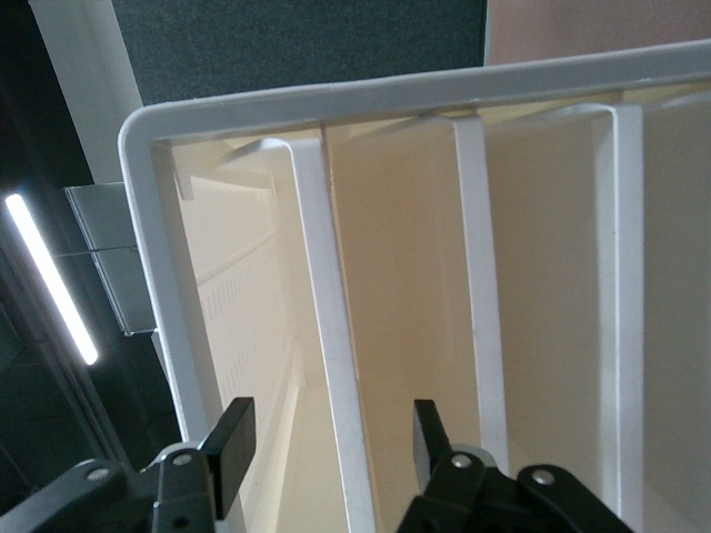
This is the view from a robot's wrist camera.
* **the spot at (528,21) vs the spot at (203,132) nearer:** the spot at (203,132)
